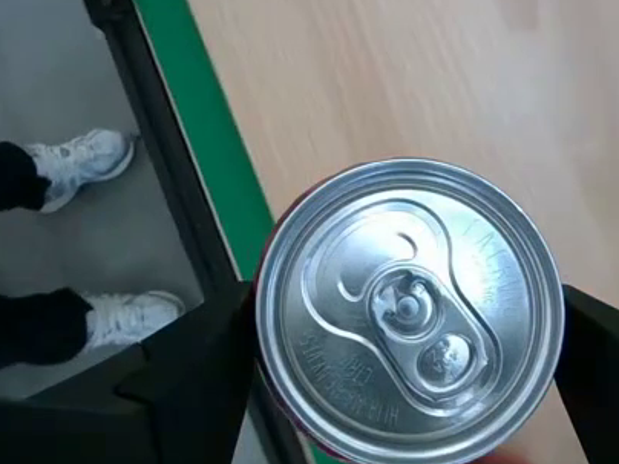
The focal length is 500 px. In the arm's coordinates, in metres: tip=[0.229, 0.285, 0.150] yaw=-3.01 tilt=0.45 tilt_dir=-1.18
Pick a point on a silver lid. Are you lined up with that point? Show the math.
Silver lid: pixel (408, 310)
Where the gripper would land: (401, 304)
Error right in the image ≈ 0.002 m
Error up in the image ≈ 0.002 m
Image right, in the arm's axes = (cos(yaw), sin(yaw)) = (cos(-3.01), sin(-3.01)) = (-0.991, -0.131)
Image up, in the arm's axes = (-sin(yaw), cos(yaw)) = (0.131, -0.991)
Move = error right · image right + error up · image up = 0.002 · (-0.991, -0.131) + 0.002 · (0.131, -0.991) = (-0.002, -0.002) m
Target = tip + move = (0.229, 0.285) + (-0.002, -0.002) = (0.227, 0.283) m
Length of the move = √((-0.002)² + (-0.002)²) = 0.003 m
Lined up (within 0.02 m)? 0.003 < 0.02, so yes
